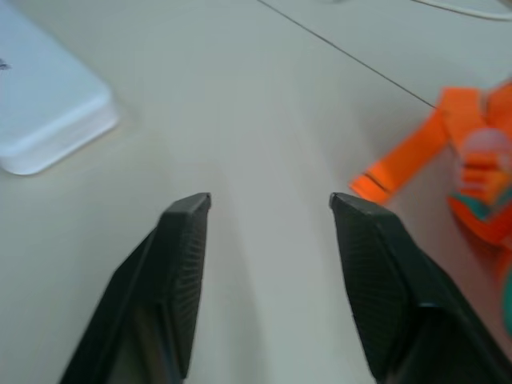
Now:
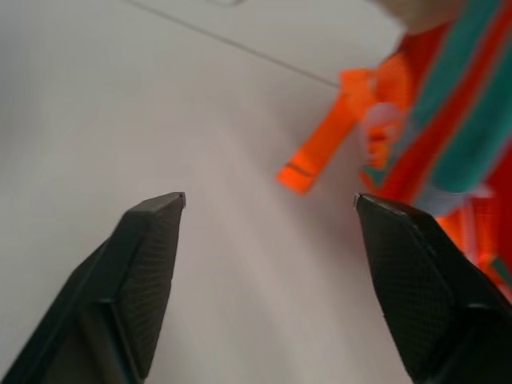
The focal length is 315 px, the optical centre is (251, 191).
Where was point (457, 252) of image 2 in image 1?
on the gripper
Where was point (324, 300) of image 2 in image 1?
hidden
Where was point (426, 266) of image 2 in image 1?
on the gripper
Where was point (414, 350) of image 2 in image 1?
on the gripper
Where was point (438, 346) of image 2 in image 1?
on the gripper
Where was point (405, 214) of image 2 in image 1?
on the gripper
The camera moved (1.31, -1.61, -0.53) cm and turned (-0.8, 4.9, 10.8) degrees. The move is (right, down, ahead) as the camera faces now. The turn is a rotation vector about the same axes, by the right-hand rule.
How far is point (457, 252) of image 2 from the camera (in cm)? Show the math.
Same point in image 1: it moves with the camera, so can't triangulate
Depth ≈ 6.2 cm
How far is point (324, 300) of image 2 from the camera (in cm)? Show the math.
Same point in image 1: hidden, so can't triangulate
Depth ≈ 18.8 cm
